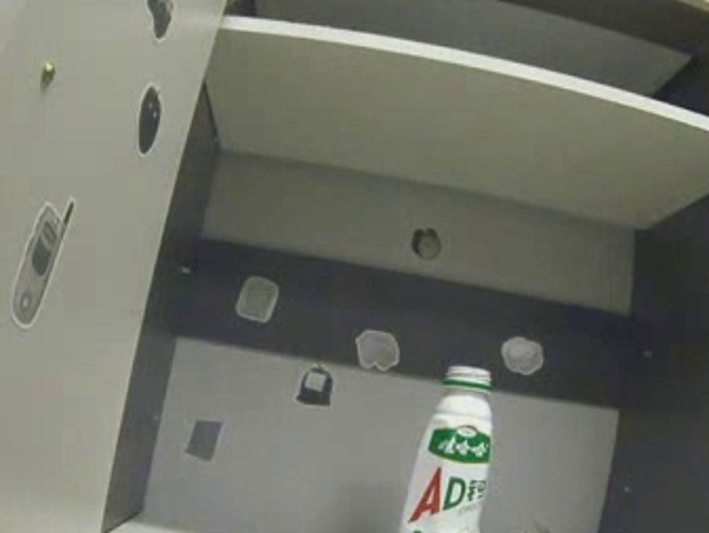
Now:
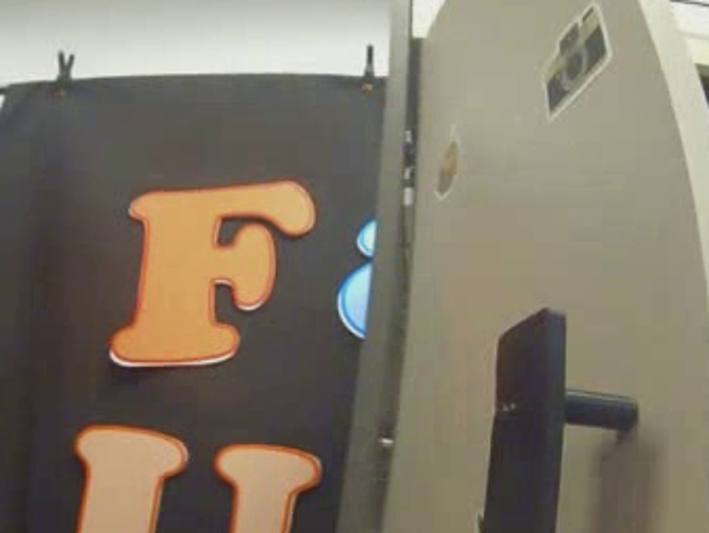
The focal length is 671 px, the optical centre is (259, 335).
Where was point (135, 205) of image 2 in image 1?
hidden
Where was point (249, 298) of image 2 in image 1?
hidden
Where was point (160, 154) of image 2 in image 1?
hidden
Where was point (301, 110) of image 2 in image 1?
out of view
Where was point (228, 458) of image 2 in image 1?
hidden
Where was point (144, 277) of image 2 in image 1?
out of view
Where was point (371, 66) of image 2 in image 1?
out of view
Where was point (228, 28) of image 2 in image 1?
out of view
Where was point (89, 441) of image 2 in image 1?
out of view
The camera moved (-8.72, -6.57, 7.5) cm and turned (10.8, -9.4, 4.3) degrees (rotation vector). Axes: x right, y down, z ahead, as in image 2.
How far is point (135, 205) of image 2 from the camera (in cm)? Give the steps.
In image 1: hidden, so can't triangulate
Depth by eye ≈ 90.1 cm
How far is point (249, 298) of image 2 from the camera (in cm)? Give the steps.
In image 1: hidden, so can't triangulate
Depth by eye ≈ 82.3 cm
